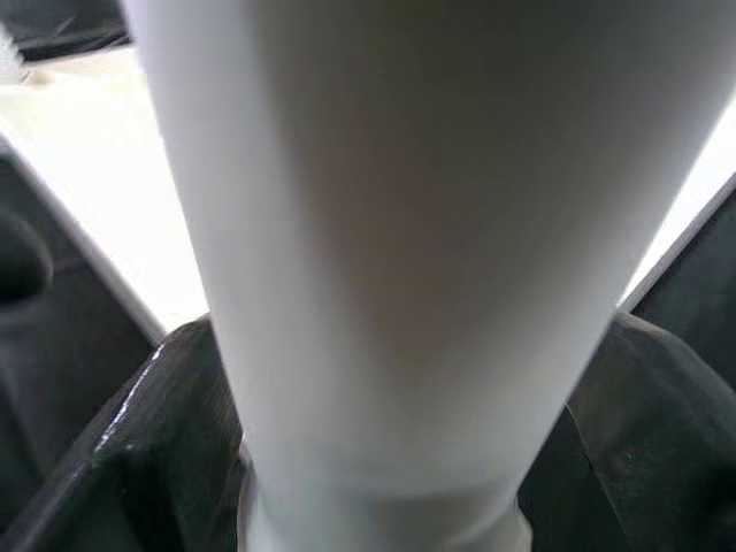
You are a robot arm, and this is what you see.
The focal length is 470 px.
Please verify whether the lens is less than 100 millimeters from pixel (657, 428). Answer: yes
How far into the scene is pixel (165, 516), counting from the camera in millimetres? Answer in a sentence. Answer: It's 59 millimeters away.
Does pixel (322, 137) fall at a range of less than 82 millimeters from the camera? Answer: yes
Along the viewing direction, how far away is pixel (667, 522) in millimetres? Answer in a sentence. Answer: That's 63 millimeters.
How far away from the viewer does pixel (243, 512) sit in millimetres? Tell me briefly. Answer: 75 millimeters.
